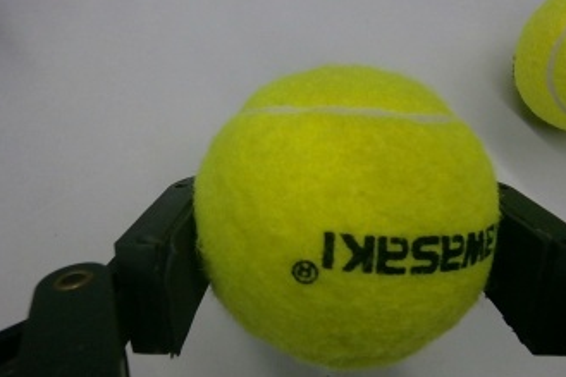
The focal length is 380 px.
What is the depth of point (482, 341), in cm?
14.8
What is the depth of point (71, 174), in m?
0.165
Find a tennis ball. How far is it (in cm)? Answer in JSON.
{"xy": [348, 198], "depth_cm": 6.0}
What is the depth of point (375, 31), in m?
0.202
